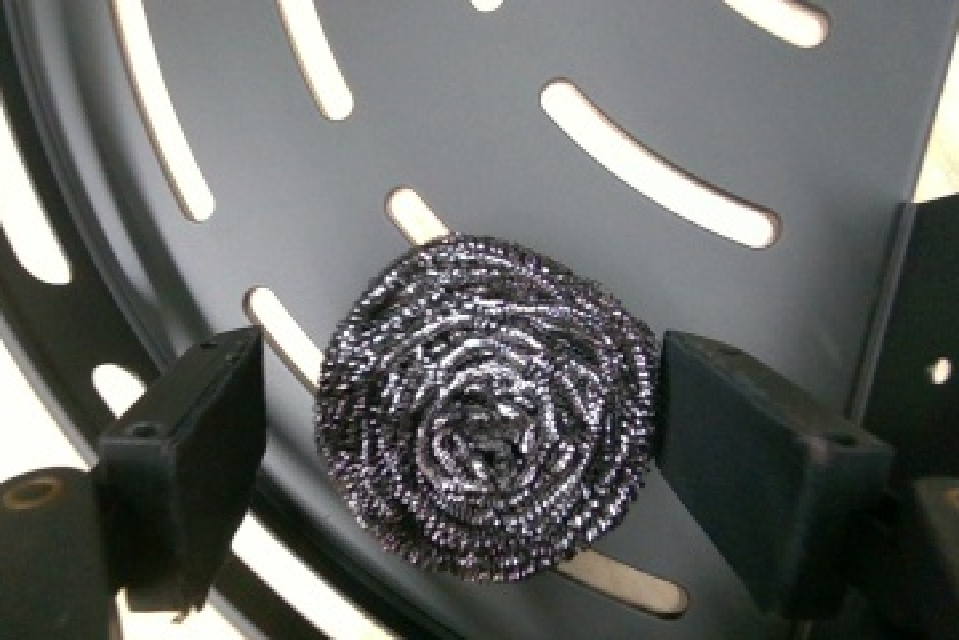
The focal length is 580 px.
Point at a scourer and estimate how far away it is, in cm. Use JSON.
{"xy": [491, 401], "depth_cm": 9.2}
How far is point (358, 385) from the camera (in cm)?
9.6
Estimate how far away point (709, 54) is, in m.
0.121
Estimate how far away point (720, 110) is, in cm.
12.1
